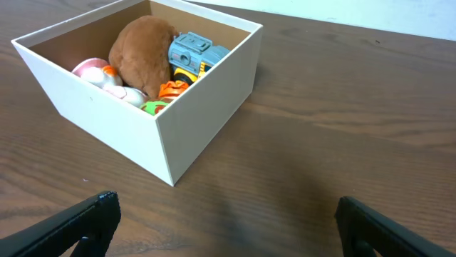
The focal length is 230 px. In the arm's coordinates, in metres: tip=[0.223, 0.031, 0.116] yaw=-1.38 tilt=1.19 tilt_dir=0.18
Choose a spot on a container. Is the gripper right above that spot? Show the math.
Container: pixel (193, 121)
Spot straight below the gripper: below the picture
Error right in the picture ≈ -0.030 m
Error up in the picture ≈ 0.113 m
Picture right, in the arm's axes = (cos(yaw), sin(yaw)) = (cos(-1.38), sin(-1.38)) = (0.190, -0.982)
Picture up, in the arm's axes = (-sin(yaw), cos(yaw)) = (0.982, 0.190)
Move = error right × picture right + error up × picture up = -0.030 × (0.190, -0.982) + 0.113 × (0.982, 0.190) = (0.105, 0.051) m
Goal = tip + move = (0.223, 0.031) + (0.105, 0.051) = (0.328, 0.082) m
Distance to move = √(0.105² + 0.051²) = 0.117 m
Lined up (within 0.02 m)? 0.117 ≥ 0.02, so no
